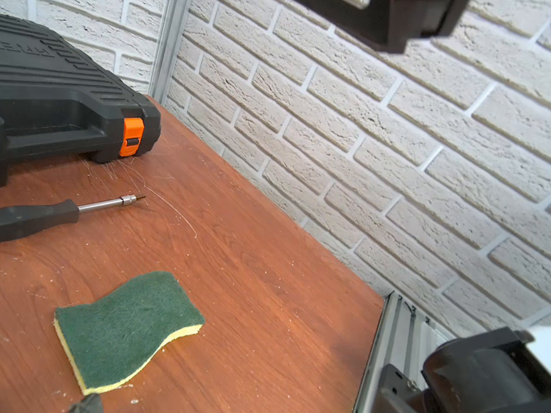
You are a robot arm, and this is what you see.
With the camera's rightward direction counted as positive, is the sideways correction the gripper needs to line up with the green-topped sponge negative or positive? negative
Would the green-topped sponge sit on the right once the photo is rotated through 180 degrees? yes
